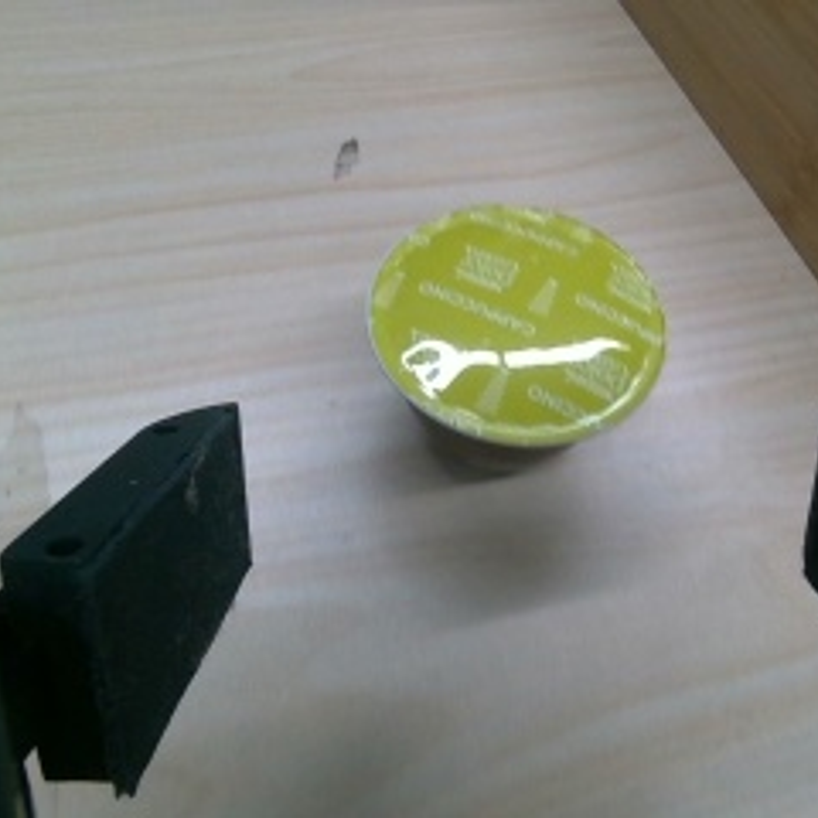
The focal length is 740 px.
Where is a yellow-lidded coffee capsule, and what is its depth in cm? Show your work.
Position in the image: (516, 325)
Opposite edges: (373, 307), (663, 348)
Size in the image = √((663 − 373)² + (348 − 307)²) = 293 px
Actual size ≈ 4.8 cm
Depth = focal length × actual size / size in the image = 740 × 4.8 / 293 = 12.1 cm
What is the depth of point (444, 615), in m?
0.138
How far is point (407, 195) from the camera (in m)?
0.197
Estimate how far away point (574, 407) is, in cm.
11.5
